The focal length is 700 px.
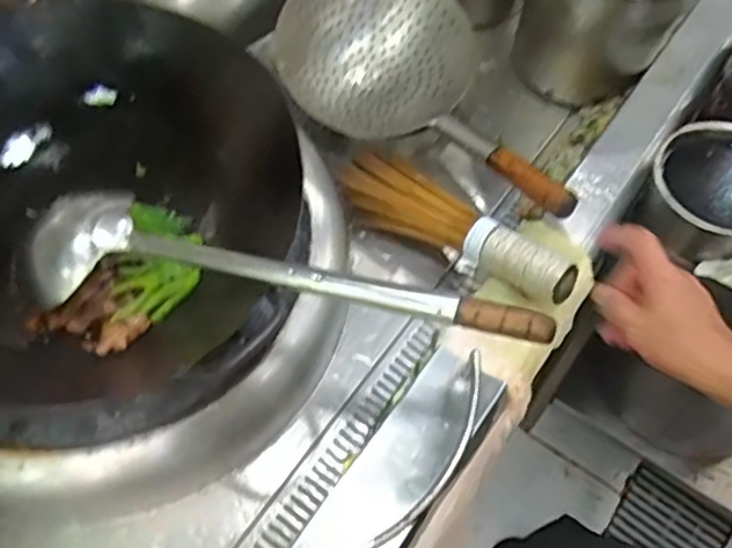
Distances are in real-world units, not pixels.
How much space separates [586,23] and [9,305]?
68.4 cm

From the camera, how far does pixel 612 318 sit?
566 mm

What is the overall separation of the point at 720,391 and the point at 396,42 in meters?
0.650

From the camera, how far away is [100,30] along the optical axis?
704 mm

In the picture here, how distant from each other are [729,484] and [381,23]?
38.19 inches

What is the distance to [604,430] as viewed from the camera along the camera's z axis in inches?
50.92

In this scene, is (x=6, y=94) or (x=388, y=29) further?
(x=388, y=29)

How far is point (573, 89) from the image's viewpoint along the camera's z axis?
3.074 ft

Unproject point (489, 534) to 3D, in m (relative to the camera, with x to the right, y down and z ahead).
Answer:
(0.232, 0.489, 1.315)

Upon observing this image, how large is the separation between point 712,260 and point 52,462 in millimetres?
732

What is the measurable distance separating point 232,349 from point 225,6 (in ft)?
1.882

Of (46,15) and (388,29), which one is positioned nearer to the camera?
(46,15)

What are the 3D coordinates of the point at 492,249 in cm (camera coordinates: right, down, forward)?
(13.4, -2.6, 74.0)

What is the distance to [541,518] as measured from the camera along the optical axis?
131.9cm

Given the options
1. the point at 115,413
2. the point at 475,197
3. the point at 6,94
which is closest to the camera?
the point at 115,413

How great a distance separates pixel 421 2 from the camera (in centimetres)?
95.6

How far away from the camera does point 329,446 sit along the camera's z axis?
0.740 metres

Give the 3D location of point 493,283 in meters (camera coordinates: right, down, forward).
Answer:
(0.141, 0.010, 0.773)

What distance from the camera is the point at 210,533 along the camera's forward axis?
2.246 feet

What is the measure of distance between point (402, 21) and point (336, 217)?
0.320 meters

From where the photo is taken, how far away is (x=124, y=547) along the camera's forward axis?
68.1 cm

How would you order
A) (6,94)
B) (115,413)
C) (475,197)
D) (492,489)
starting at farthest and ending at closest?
(492,489)
(475,197)
(6,94)
(115,413)

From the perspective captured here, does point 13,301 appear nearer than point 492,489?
Yes
